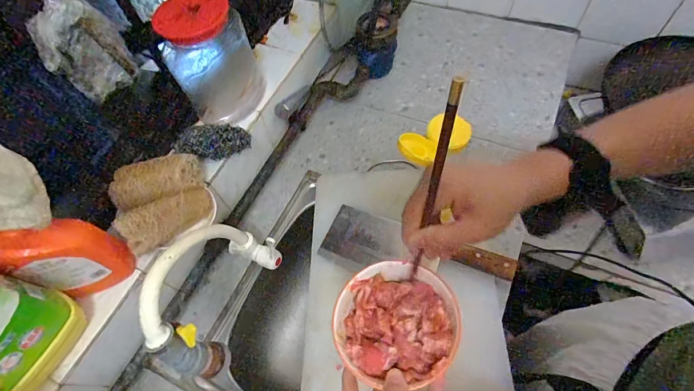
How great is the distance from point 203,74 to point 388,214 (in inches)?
13.80

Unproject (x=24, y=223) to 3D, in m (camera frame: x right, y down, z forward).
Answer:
(-0.296, 0.025, 0.335)

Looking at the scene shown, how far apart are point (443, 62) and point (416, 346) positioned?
65.5 cm

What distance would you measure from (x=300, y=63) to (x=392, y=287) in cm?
48.0

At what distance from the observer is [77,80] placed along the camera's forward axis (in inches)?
16.45

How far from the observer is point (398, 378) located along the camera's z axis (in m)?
0.298

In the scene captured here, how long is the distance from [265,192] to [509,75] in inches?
22.18

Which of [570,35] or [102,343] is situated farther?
[570,35]

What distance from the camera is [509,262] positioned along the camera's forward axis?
1.762ft

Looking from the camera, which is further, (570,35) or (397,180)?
(570,35)

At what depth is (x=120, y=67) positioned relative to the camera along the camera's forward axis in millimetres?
434

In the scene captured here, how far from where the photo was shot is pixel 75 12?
0.380 m

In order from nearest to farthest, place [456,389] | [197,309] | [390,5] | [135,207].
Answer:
[135,207], [456,389], [197,309], [390,5]

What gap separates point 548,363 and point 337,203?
0.376m

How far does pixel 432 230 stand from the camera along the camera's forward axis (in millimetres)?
291

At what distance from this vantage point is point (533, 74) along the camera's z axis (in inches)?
30.06

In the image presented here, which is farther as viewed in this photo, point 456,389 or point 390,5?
point 390,5

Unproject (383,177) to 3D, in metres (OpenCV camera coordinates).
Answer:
(0.064, -0.032, 0.645)

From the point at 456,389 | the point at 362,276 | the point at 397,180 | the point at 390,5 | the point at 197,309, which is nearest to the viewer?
the point at 362,276

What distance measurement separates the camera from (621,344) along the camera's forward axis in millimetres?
392

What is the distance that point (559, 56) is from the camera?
0.773 metres

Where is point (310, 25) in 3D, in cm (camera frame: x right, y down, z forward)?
(-7.0, -32.9, 70.6)

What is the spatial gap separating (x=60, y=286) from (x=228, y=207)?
0.240 meters
